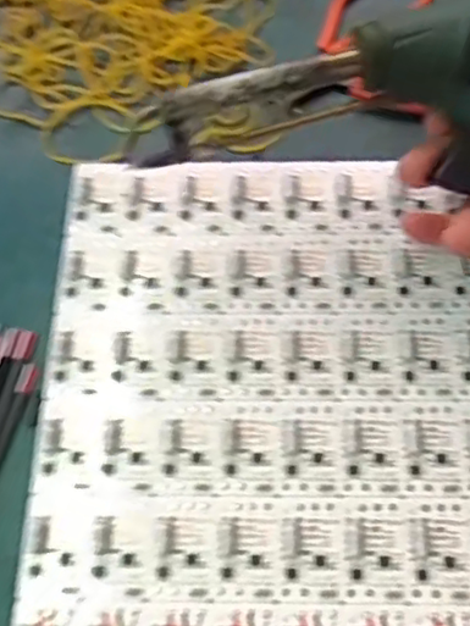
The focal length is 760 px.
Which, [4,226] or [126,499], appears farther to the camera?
[4,226]

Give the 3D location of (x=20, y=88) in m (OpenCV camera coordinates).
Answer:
(-0.112, -0.118, 0.394)

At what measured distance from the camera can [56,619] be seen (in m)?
0.305

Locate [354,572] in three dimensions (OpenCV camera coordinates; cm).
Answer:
(4.8, 10.2, 30.3)

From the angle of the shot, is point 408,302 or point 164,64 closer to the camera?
point 408,302

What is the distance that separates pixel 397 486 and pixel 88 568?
12.9cm

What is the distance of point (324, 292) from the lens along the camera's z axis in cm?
34.5

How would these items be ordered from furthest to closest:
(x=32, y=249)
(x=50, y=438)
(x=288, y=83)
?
(x=32, y=249)
(x=50, y=438)
(x=288, y=83)

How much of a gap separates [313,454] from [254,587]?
57 millimetres

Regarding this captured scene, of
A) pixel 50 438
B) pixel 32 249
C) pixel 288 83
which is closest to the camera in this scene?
pixel 288 83

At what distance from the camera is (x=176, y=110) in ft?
0.962

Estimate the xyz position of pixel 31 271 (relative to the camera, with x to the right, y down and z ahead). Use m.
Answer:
(-0.095, -0.020, 0.360)

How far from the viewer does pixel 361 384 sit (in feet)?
1.080

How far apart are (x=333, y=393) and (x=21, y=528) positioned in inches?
5.55

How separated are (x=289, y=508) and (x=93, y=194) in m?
0.176

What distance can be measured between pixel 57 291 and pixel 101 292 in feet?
0.067

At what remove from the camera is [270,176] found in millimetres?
366

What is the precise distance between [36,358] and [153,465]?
0.073m

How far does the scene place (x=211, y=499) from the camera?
31.7 centimetres

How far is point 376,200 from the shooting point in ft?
1.179

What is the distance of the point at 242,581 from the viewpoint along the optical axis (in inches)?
12.01

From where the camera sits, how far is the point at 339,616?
0.297 metres
